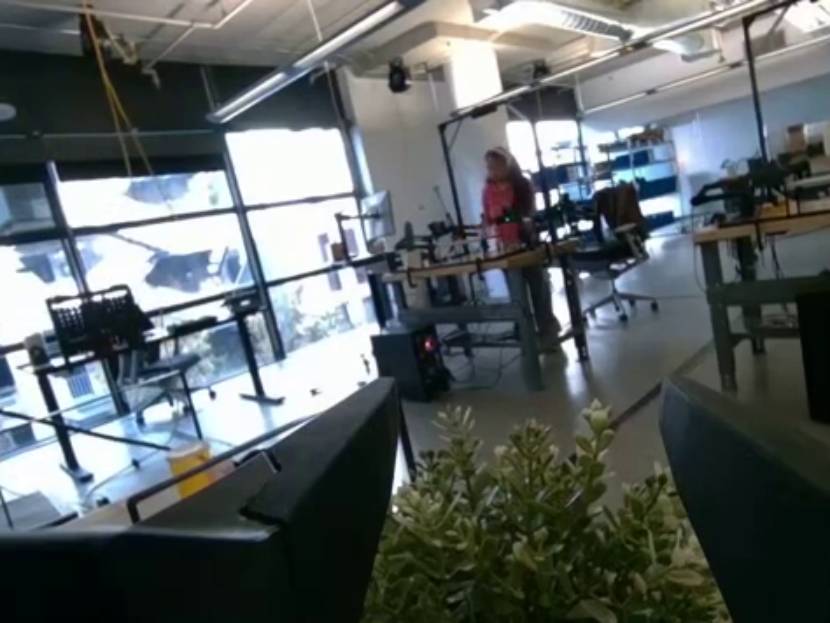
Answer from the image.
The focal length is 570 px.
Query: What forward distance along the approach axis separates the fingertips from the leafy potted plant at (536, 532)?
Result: 45 mm
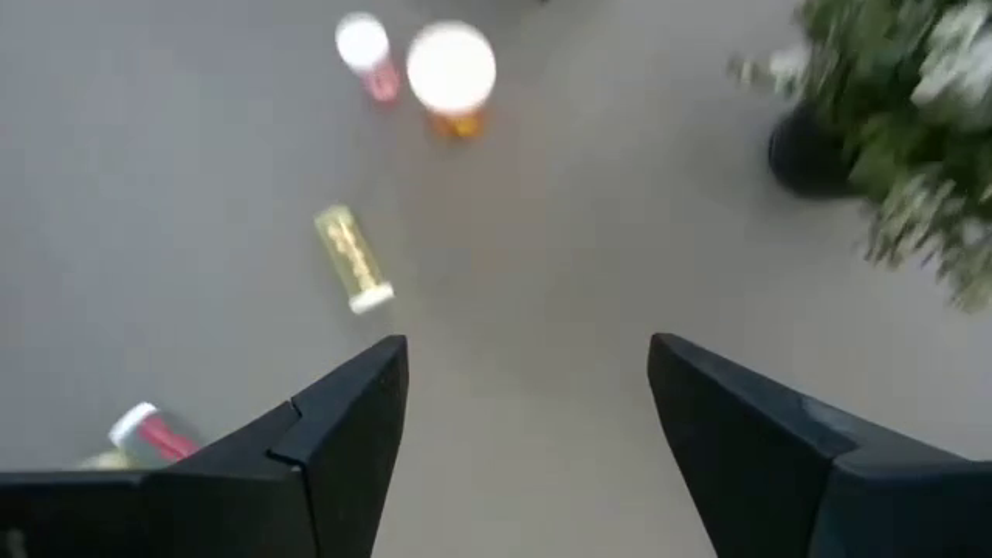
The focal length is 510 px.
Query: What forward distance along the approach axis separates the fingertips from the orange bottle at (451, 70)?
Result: 180 mm
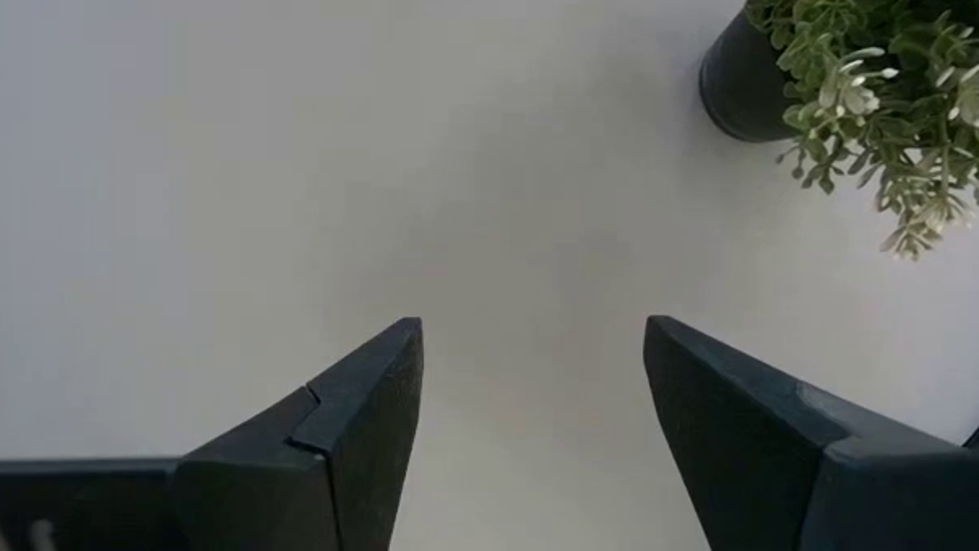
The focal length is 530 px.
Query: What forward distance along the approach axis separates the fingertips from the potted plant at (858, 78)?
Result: 48 mm
